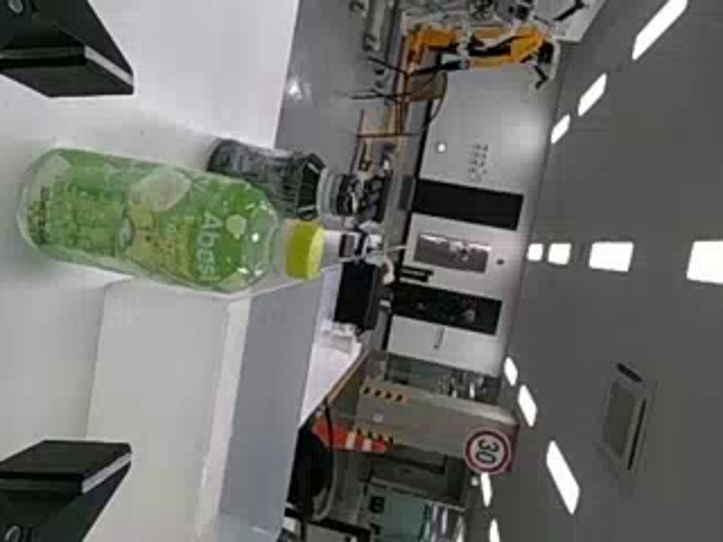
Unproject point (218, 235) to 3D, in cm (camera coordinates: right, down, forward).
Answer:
(-6.6, -1.6, 22.6)

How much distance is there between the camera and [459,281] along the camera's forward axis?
714.1cm

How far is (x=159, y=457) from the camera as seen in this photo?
0.32 m

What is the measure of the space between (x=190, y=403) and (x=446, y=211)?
6.80 meters

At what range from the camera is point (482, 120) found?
22.764 ft

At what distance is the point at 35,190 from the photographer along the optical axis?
24.1 cm

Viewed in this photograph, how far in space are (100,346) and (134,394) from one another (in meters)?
0.04

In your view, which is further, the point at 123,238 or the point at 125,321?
the point at 125,321

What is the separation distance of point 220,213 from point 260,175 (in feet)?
0.61

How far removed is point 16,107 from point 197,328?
6.01 inches

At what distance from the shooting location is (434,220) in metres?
6.95

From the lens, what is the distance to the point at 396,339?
282.90 inches

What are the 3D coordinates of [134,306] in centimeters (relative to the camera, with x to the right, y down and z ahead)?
(-14.8, 2.3, 31.9)

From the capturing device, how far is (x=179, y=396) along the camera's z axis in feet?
1.04

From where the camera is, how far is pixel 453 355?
24.095 feet

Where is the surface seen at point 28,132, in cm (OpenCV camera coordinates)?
(-16.7, -7.0, 24.5)

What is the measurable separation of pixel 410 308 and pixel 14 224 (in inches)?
265.27

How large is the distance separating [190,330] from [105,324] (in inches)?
2.37

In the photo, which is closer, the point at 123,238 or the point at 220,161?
the point at 123,238

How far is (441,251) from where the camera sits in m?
7.01
